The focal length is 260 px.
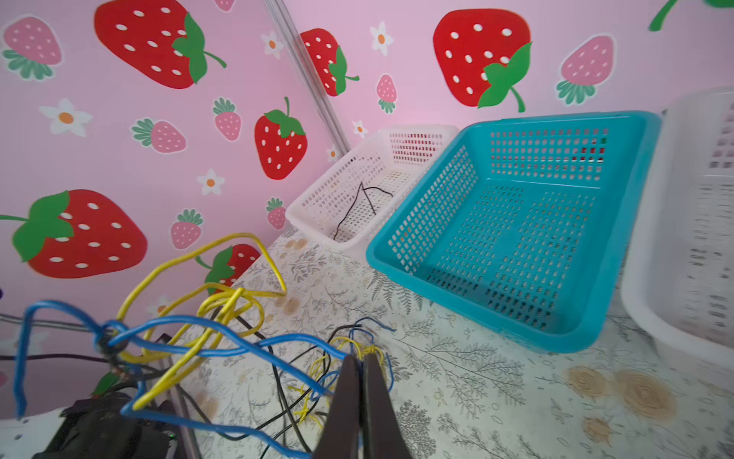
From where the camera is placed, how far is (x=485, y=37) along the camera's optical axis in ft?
1.515

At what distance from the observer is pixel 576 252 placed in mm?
348

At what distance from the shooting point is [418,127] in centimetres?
59.6

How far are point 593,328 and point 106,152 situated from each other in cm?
80.0

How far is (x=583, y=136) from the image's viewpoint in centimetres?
38.6

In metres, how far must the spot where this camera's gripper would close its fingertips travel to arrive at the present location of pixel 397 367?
0.293

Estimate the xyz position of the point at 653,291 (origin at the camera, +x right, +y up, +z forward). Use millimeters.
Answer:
(246, -54, 217)

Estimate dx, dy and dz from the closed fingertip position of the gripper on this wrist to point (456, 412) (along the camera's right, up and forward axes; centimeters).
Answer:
(10.7, -14.9, 19.5)

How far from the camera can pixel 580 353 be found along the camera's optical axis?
0.278 metres

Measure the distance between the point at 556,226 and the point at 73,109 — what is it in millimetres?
869

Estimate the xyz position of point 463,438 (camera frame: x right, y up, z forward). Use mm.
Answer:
(107, -213, 272)

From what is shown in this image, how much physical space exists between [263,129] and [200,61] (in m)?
0.192

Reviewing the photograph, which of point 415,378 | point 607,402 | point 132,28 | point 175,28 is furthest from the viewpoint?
point 175,28

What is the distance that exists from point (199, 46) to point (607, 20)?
77.1cm

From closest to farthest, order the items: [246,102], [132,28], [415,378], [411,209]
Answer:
1. [415,378]
2. [411,209]
3. [132,28]
4. [246,102]

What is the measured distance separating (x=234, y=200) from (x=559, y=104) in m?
0.757

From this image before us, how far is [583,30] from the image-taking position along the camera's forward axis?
1.247ft

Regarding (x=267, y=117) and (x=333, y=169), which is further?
(x=267, y=117)

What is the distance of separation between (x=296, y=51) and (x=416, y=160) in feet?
1.512

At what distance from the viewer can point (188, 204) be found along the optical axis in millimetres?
632

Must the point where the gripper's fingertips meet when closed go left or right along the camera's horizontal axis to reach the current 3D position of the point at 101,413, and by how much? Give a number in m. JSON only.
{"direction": "left", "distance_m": 0.344}

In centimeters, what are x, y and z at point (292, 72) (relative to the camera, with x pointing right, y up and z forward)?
(-20.7, 41.6, 75.7)

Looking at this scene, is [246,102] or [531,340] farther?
[246,102]

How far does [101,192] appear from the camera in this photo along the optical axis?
525 mm

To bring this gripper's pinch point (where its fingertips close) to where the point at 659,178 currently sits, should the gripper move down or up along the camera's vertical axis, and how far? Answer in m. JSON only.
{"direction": "up", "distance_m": 0.094}

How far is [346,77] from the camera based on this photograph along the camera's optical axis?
721 millimetres

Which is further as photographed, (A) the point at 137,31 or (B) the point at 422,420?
(A) the point at 137,31
